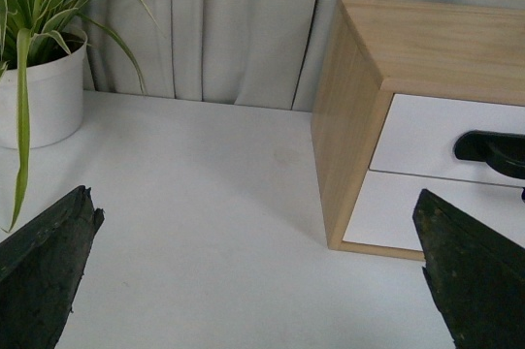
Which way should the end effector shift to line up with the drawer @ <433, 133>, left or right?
right
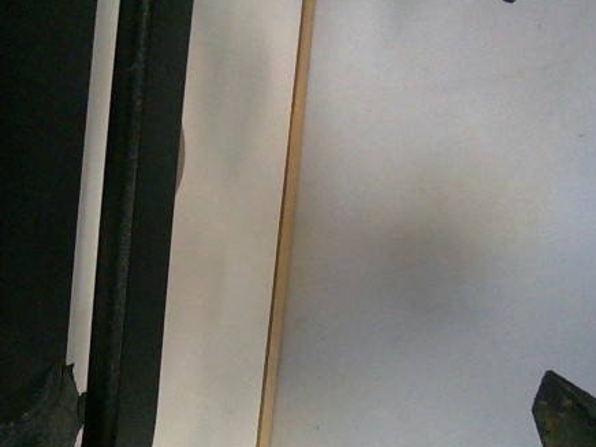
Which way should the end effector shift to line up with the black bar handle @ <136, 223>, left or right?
left
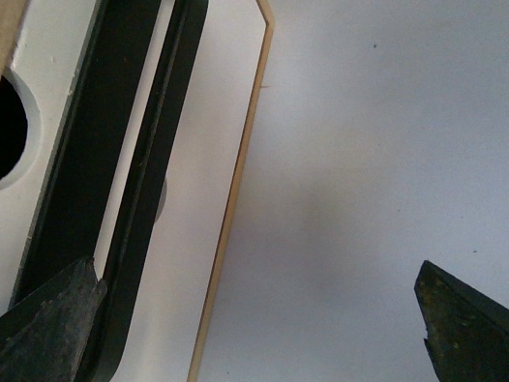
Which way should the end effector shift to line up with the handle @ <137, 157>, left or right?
left
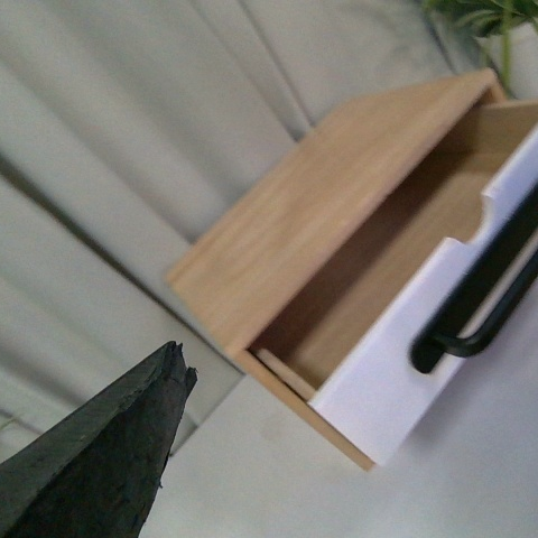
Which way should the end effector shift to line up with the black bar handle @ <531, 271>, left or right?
right
